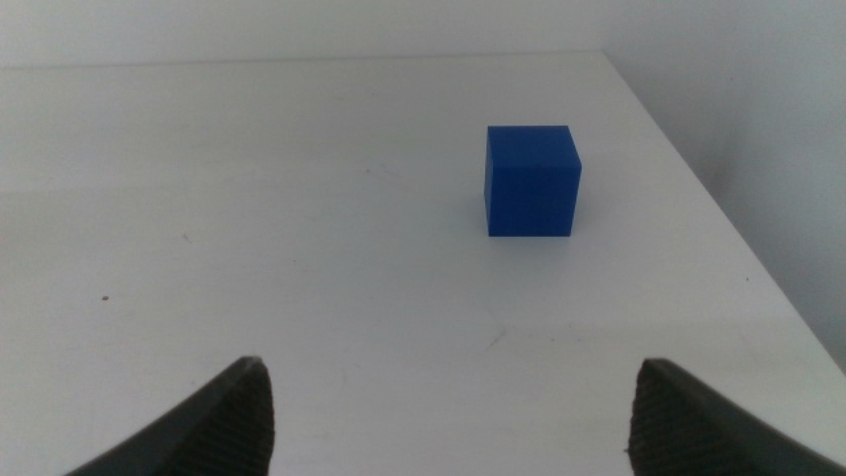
How wide must the gripper open to fit around the blue cube at (532, 179)? ~5.4 centimeters.
